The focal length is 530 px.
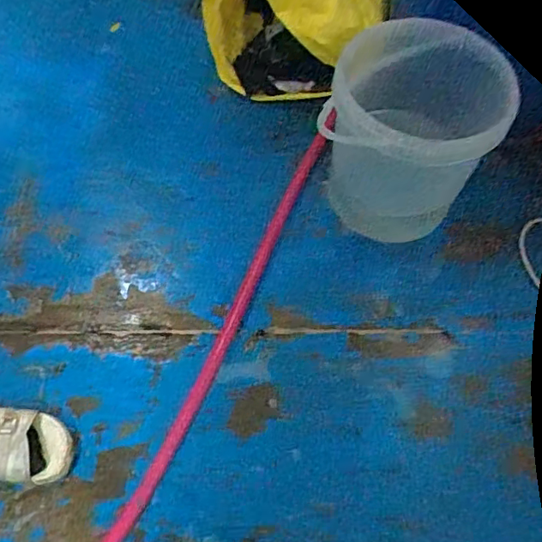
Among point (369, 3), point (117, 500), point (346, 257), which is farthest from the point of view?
point (369, 3)

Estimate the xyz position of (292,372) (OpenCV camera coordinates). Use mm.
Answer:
(35, 162, 854)

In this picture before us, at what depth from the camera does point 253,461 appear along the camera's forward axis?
0.791m

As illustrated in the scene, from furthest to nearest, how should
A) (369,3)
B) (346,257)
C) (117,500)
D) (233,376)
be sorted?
(369,3)
(346,257)
(233,376)
(117,500)

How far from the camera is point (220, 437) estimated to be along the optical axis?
806 mm

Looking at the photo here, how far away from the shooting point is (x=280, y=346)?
2.854 ft

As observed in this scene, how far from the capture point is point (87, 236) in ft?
3.225

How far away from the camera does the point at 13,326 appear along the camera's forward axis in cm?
88.1

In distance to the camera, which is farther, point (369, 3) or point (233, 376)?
point (369, 3)

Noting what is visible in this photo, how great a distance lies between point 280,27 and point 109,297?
2.034 ft

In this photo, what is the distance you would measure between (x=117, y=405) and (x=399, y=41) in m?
0.735

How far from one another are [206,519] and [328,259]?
18.18 inches

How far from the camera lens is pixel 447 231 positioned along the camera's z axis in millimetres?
974

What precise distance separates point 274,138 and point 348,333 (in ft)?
1.485

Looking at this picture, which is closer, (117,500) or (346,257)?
(117,500)

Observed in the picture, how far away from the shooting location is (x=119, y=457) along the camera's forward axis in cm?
78.5

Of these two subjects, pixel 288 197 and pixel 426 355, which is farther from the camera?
pixel 288 197

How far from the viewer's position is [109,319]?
0.875 metres

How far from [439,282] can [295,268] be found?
9.87 inches

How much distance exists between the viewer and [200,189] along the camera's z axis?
104.1cm

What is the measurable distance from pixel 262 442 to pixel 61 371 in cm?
33.5

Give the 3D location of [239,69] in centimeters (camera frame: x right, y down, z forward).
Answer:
(-6.9, -44.6, 118.5)

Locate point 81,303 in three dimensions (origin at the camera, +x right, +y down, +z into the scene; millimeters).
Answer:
(-310, 53, 873)
